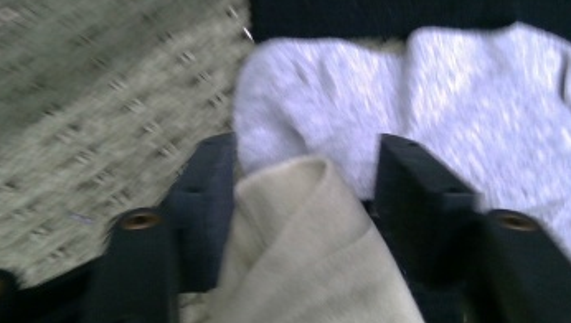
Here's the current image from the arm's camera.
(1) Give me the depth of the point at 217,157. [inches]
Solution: 3.7 in
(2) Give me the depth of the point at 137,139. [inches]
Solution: 5.2 in
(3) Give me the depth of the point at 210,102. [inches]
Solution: 5.4 in
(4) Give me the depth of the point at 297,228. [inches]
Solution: 4.0 in
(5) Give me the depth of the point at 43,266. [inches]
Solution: 4.8 in
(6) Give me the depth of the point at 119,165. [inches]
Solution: 5.1 in
